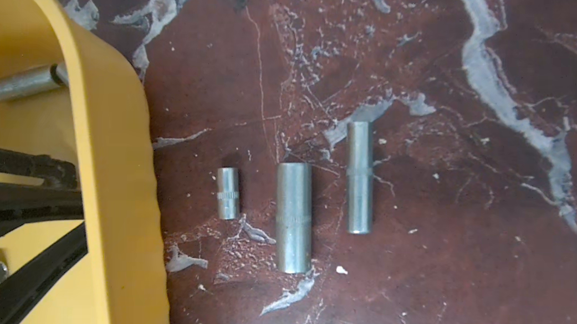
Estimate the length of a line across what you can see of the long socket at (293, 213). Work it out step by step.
Physical size: about 4.8 cm
Edge pixels: (293, 163), (293, 273)
Size in the image = 273 - 163 = 110 px
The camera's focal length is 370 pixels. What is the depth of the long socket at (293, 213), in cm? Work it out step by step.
Depth = focal length * physical size / size in the image = 370 * 4.8 / 110 = 16.1 cm
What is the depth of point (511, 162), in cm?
16.3
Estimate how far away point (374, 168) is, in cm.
17.7
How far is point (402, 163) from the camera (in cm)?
17.4
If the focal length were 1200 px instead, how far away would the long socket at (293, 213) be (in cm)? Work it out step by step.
Depth = focal length * physical size / size in the image = 1200 * 4.8 / 110 = 52.4 cm
